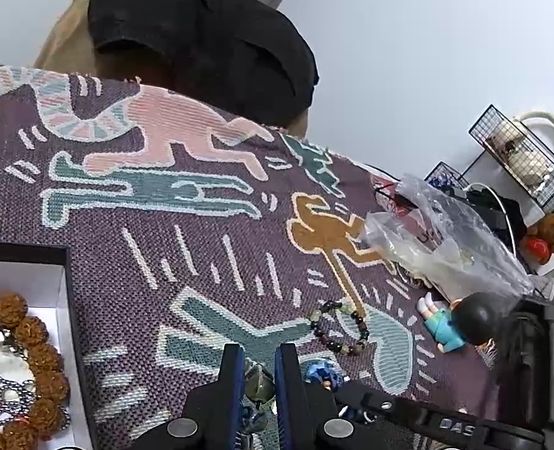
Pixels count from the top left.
When the surface at column 277, row 91 and the patterned woven cloth @ column 145, row 210 are compared by distance to the camera, the closer is the patterned woven cloth @ column 145, row 210.
Of the two, the surface at column 407, row 389 and the black garment @ column 205, row 35, the one nearest the camera is the surface at column 407, row 389.
In this image, the depth of the surface at column 388, row 289 is roughly 44.4 centimetres.
Of the surface at column 233, row 203 and the surface at column 422, row 38, the camera is farther from the surface at column 422, row 38.
Checking the surface at column 417, row 429 against the surface at column 305, row 440, the one with less depth is the surface at column 305, row 440.
The distance of the black garment @ column 205, row 35 from the patterned woven cloth @ column 145, row 210 is about 42.6 centimetres.
